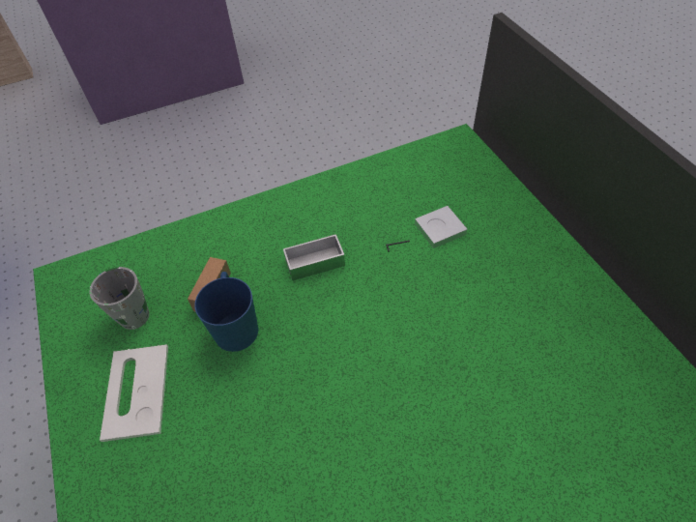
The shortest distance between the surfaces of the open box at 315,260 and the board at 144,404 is 0.248 meters.
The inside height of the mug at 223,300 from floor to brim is 0.099 meters.
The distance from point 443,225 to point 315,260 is 0.262 meters.
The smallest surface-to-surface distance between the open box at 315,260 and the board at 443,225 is 0.165 meters.
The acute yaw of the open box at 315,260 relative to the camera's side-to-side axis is 18°.
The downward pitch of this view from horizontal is 53°.
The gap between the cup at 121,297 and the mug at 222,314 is 0.109 meters.
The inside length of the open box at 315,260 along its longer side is 0.099 meters.
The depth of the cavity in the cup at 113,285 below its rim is 0.093 meters.
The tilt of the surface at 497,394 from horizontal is 0°.
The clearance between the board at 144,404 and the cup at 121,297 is 0.043 meters.
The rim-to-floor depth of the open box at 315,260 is 0.032 meters.
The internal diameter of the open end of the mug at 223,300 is 0.090 meters.
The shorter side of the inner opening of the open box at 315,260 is 0.047 meters.
